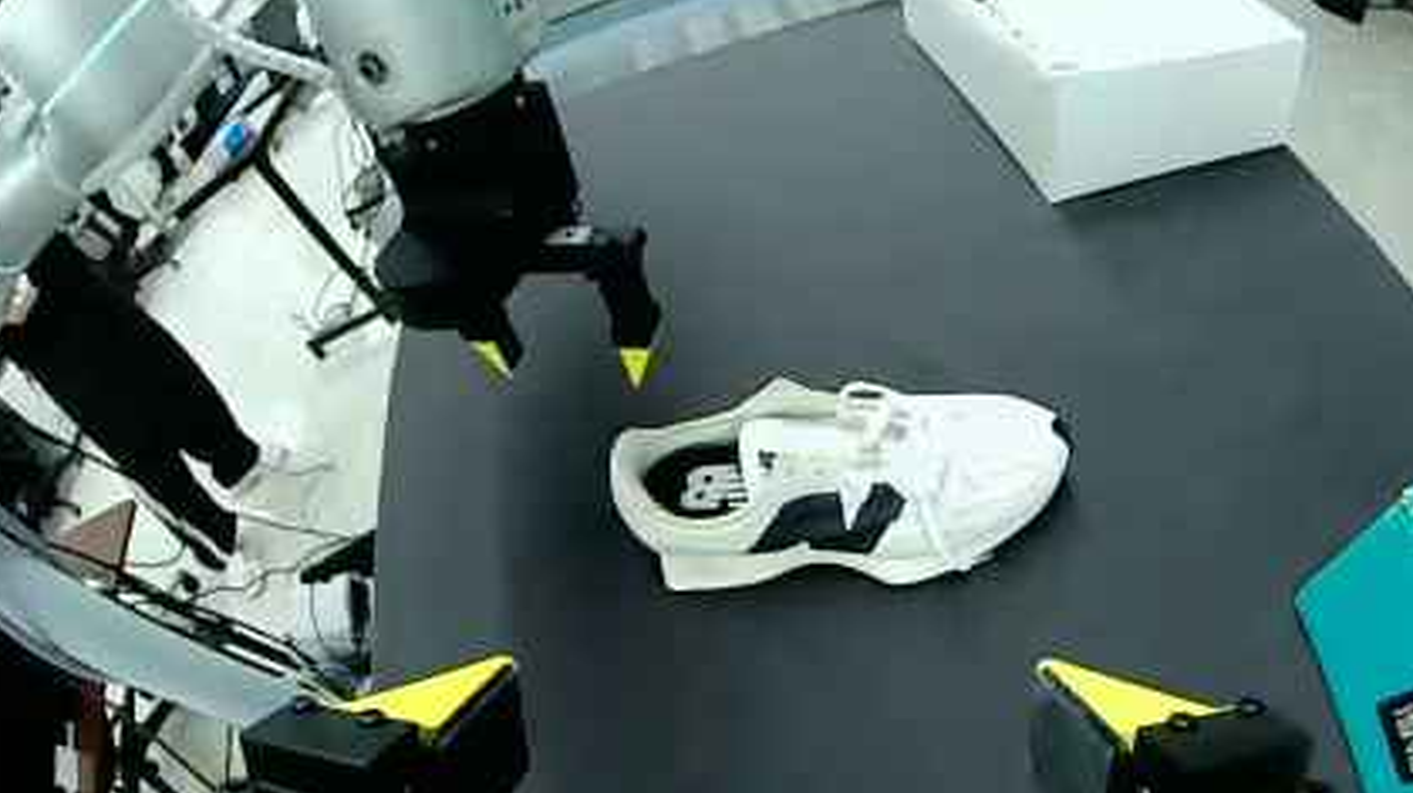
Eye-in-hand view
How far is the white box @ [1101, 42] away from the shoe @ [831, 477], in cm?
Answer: 61.1 centimetres
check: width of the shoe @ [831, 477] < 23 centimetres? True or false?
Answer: True
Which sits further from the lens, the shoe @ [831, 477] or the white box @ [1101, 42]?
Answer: The white box
